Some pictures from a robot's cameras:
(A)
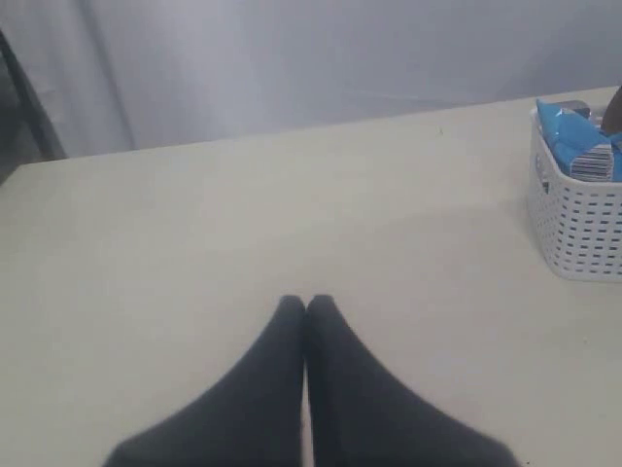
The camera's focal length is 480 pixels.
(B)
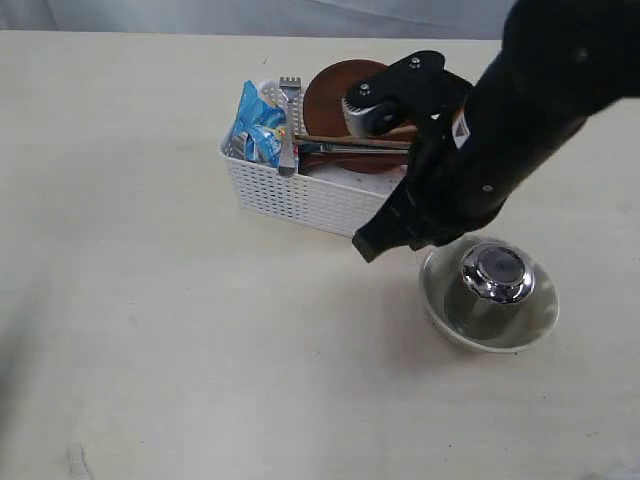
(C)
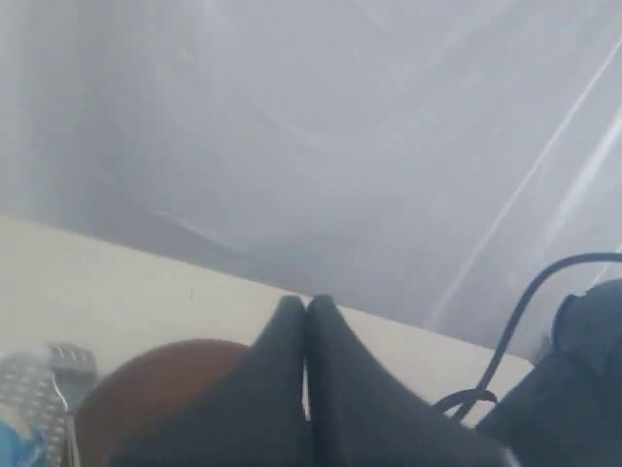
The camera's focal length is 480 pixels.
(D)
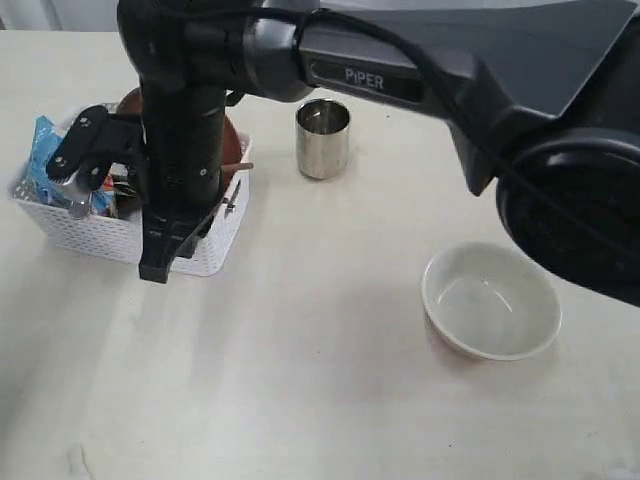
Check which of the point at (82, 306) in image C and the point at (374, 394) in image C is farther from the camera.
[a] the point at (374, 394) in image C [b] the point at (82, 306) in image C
b
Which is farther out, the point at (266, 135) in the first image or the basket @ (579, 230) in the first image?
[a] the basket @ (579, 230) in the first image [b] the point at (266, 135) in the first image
b
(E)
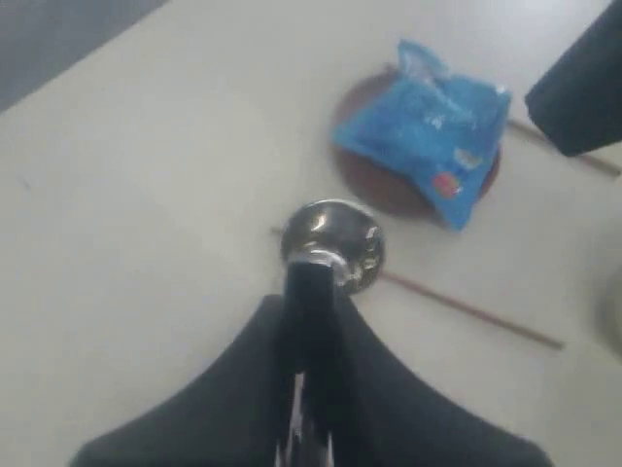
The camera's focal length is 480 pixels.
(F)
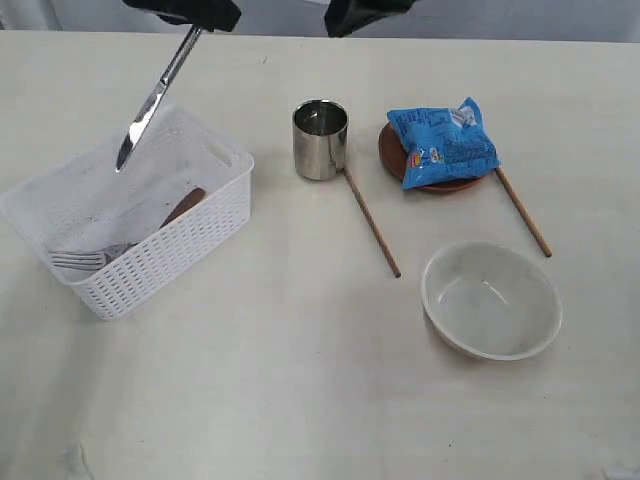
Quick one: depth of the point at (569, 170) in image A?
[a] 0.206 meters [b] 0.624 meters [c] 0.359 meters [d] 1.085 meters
c
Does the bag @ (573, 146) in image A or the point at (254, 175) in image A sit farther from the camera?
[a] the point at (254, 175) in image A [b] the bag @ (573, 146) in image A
a
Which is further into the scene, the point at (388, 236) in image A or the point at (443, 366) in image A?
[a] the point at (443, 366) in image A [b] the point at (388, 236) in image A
b
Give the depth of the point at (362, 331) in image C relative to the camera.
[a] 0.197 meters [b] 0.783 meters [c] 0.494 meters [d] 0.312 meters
b
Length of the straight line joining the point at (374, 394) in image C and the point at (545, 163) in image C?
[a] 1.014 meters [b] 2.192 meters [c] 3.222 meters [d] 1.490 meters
a
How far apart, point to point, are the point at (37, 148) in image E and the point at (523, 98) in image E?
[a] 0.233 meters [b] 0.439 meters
b
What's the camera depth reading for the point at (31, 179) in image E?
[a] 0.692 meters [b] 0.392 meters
b
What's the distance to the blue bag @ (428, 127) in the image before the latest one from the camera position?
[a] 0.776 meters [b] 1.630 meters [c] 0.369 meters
c
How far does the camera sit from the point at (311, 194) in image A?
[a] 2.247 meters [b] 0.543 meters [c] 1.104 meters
b
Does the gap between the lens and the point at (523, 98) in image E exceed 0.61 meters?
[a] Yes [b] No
b
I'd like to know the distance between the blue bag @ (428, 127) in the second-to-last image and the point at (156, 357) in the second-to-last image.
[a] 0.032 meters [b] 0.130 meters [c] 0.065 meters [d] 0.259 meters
d
